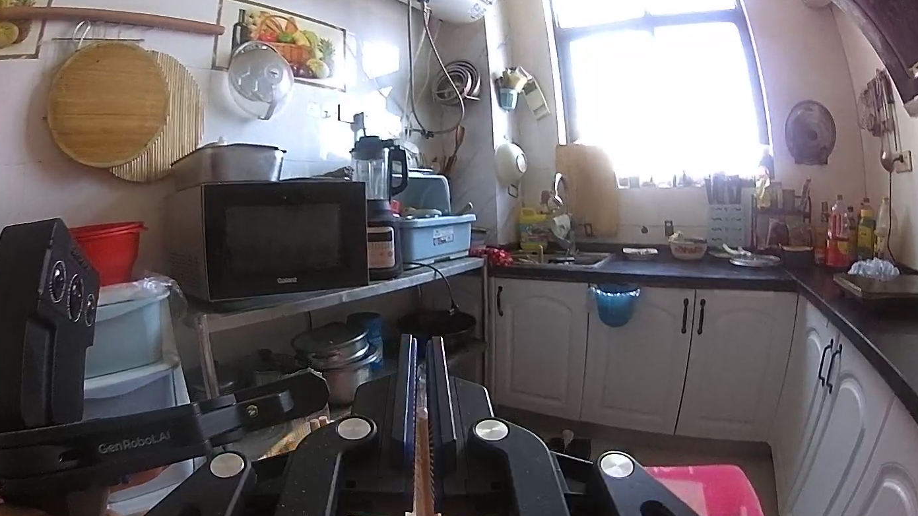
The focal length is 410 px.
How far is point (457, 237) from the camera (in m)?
1.58
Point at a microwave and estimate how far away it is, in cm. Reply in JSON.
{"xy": [238, 239], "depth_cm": 82.3}
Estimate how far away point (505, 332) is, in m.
1.65
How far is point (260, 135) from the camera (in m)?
1.25
